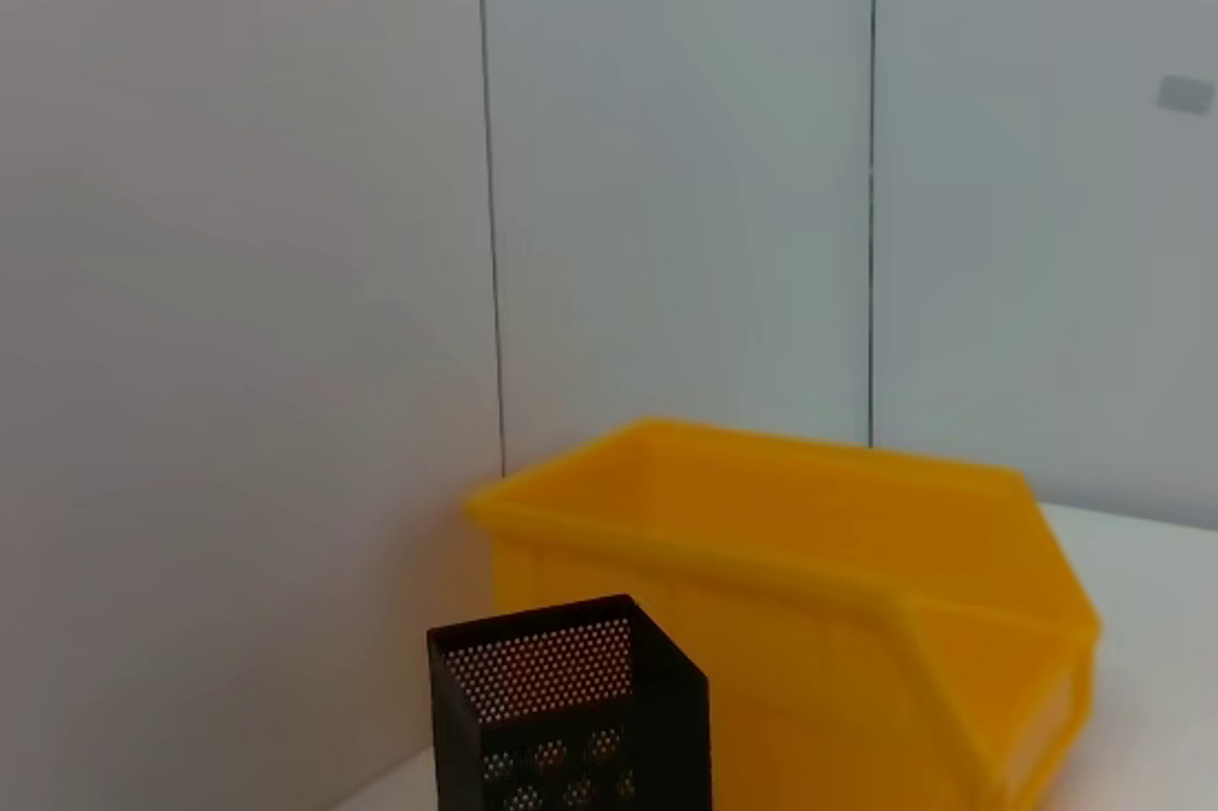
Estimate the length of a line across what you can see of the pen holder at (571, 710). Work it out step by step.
Actual size ≈ 8.7 cm
Edge pixels: (432, 706), (708, 706)
Apparent size = 708 - 432 = 276 px
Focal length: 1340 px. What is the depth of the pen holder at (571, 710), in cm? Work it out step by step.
Distance = focal length * actual size / apparent size = 1340 * 8.7 / 276 = 42.2 cm
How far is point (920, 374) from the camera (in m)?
0.933
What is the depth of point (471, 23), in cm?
58.0
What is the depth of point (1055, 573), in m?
0.548
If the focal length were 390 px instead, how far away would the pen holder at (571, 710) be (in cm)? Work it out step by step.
Distance = focal length * actual size / apparent size = 390 * 8.7 / 276 = 12.3 cm
